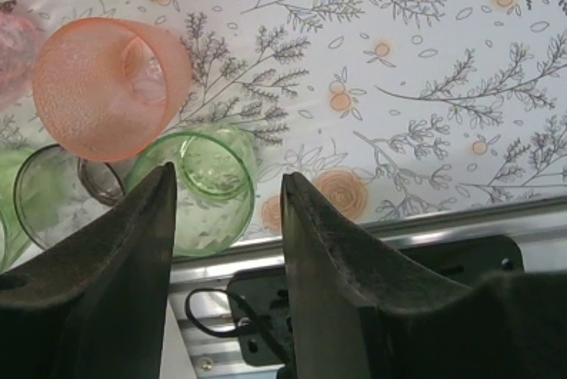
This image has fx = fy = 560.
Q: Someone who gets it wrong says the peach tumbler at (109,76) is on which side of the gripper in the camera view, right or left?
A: right
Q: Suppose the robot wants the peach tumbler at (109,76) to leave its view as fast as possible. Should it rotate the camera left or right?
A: right
